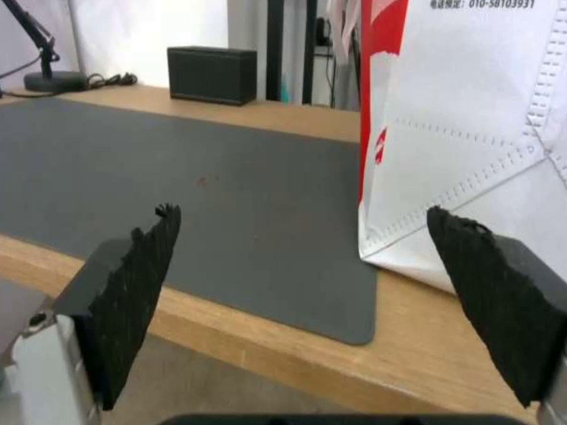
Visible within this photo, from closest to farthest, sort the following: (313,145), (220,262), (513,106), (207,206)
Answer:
1. (513,106)
2. (220,262)
3. (207,206)
4. (313,145)

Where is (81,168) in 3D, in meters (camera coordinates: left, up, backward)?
(0.279, 0.046, -0.414)

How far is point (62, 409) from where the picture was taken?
0.192 ft

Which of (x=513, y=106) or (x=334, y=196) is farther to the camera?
(x=334, y=196)

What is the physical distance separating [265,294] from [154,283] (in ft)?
0.425

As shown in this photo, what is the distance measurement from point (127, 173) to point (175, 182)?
7.5 cm

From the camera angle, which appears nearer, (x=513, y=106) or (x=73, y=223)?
(x=513, y=106)

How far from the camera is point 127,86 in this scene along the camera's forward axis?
89.8cm

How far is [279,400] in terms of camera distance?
1078mm

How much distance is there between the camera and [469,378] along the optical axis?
176 mm

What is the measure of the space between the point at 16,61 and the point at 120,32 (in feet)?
1.423

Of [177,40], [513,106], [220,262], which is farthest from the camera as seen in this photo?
[177,40]

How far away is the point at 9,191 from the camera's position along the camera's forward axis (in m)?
0.354

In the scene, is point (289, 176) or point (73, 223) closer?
point (73, 223)

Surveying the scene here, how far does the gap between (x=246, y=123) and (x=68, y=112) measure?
0.374m

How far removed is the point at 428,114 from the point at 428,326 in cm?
10.9

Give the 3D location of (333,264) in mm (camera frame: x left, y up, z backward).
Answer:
(-43, -33, -257)

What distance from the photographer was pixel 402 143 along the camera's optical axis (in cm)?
22.1

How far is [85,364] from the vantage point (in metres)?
0.072

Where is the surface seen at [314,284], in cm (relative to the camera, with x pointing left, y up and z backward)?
(-2.4, -4.2, -23.7)

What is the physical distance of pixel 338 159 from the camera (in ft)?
1.528

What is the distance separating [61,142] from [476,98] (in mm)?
576

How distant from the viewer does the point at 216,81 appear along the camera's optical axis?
742 mm
